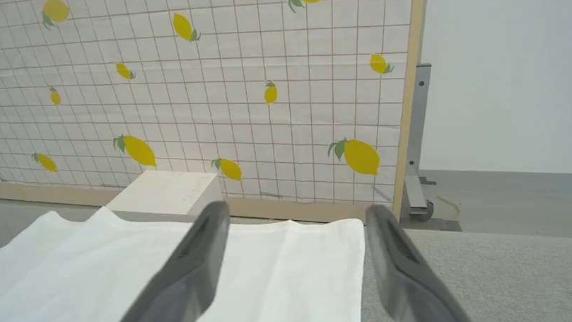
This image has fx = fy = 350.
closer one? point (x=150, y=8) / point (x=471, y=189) Point (x=150, y=8).
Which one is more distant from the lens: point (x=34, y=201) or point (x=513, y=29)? Point (x=34, y=201).
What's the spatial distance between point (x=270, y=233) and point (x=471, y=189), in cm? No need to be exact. 85 cm.
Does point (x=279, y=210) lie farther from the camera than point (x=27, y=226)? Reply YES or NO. YES.
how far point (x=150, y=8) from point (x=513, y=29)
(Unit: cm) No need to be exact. 81 cm.
